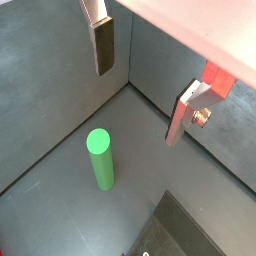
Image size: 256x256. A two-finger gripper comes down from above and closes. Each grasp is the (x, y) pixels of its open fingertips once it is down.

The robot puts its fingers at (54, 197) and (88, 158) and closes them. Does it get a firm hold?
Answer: No

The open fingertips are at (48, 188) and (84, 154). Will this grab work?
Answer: No

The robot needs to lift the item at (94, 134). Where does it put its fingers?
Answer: [[83, 161], [118, 149]]

